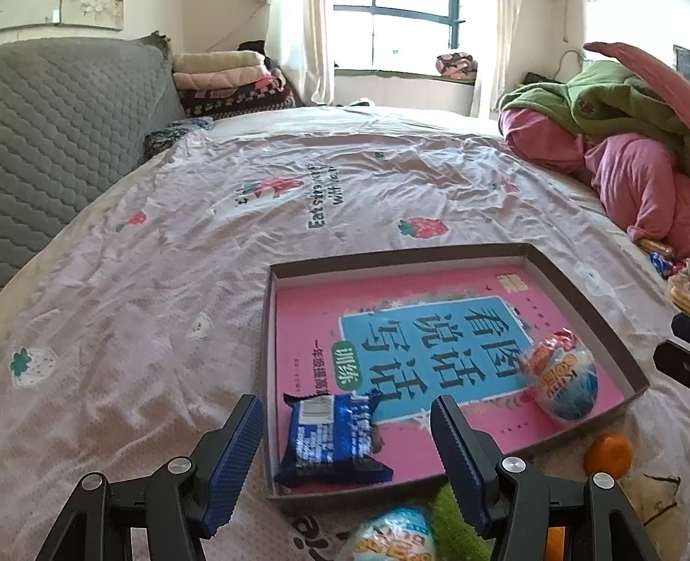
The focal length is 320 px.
How far is the wrapped toy egg at (562, 376) from the spot at pixel (354, 226)? Answer: ~32.2cm
Say whether the spot at pixel (192, 96) is located less than 320cm from the camera that shot this. Answer: yes
What distance is the shallow grey box at (586, 305) from the camera at? Answer: ~25.8cm
Give a pixel on an orange, and its distance along the optical axis in centimeters. Answer: (607, 454), 14.1cm
